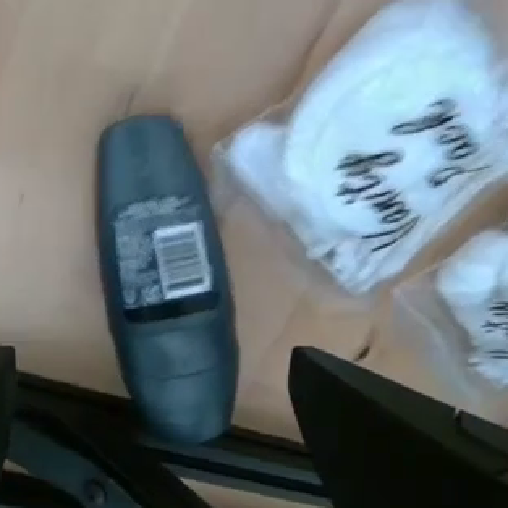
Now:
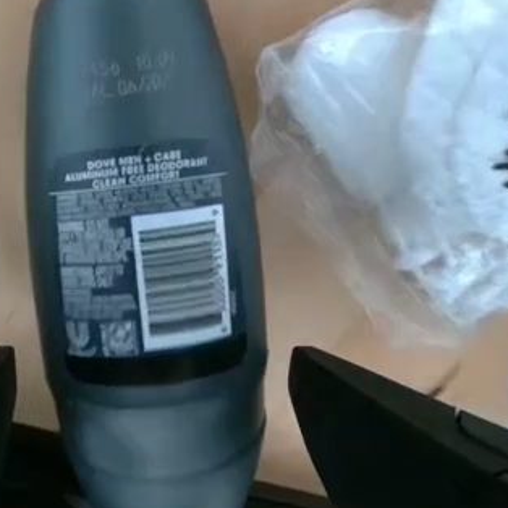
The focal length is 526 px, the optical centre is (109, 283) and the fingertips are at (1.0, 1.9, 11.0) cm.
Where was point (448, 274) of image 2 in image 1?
[339, 259]
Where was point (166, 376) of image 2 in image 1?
[177, 312]
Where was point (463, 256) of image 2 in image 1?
[341, 247]
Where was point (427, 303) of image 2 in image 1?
[334, 280]
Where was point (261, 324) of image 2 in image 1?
[227, 288]
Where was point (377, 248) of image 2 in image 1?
[294, 246]
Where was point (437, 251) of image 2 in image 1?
[328, 246]
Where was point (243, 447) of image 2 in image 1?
[224, 357]
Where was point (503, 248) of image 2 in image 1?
[360, 239]
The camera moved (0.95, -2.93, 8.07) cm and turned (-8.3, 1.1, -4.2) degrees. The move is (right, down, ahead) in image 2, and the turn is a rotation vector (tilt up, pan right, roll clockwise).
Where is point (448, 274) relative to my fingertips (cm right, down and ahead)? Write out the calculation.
In image 1: (339, 259)
Lens distortion: small
Without the rotation = (339, 259) rotated by (8.3, -1.1, 4.2) degrees = (334, 199)
Parallax in x = 334 - 448 = -114 px
Pixels from centre = 334 - 109 = 225 px
Depth = (focal length * move right - pixels from centre * move ahead) / parallax = (526 * 0.95 - 225 * 8.07) / (-114) = (499.7 - 1815.75) / (-114) = -1316.05 / (-114) = 11.5 cm
Right of the camera = (x - centre x) * depth / focal length = (448 - 109) * 11.5 / 526 = 7.4 cm
Down from the camera = (y - centre y) * depth / focal length = (274 - 283) * 11.5 / 526 = -0.2 cm
From the fingertips = (right, down, depth) - fingertips = (7.4, -0.2, 11.5) - (1.0, 1.9, 11.0) = (6.4, -2.1, 0.5) cm
Would the fingertips close on that exact spot? no
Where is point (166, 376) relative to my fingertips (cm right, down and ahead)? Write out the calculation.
In image 1: (177, 312)
Lens distortion: small
Without the rotation = (177, 312) rotated by (8.3, -1.1, 4.2) degrees = (167, 240)
Parallax in y = 240 - 376 = -136 px
Pixels from centre = 240 - 283 = -43 px
Depth = (focal length * move down - pixels from centre * move ahead) / parallax = (526 * (-2.93) - (-43) * 8.07) / (-136) = (-1541.18 - (-347.01)) / (-136) = -1194.17 / (-136) = 8.8 cm
Right of the camera = (x - centre x) * depth / focal length = (166 - 109) * 8.8 / 526 = 1.0 cm
Down from the camera = (y - centre y) * depth / focal length = (376 - 283) * 8.8 / 526 = 1.6 cm
From the fingertips = (right, down, depth) - fingertips = (1.0, 1.6, 8.8) - (1.0, 1.9, 11.0) = (0.0, -0.3, -2.2) cm
Would the fingertips close on that exact spot? maybe
